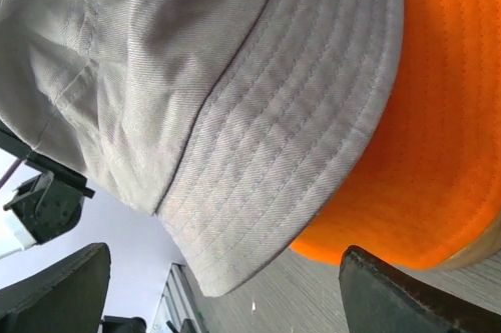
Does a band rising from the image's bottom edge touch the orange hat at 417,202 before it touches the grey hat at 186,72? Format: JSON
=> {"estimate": "yes"}
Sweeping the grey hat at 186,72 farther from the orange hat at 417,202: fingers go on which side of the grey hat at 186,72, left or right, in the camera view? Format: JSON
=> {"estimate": "right"}
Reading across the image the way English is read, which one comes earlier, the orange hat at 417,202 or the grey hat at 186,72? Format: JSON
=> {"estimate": "the grey hat"}
